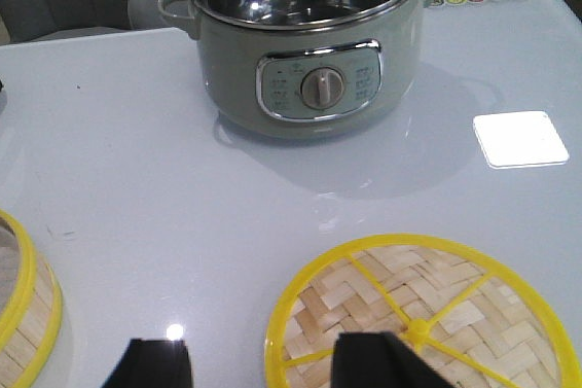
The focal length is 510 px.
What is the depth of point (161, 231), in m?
0.50
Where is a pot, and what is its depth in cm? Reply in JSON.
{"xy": [304, 69], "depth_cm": 46.6}
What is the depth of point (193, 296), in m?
0.45
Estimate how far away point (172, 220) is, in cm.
51.2
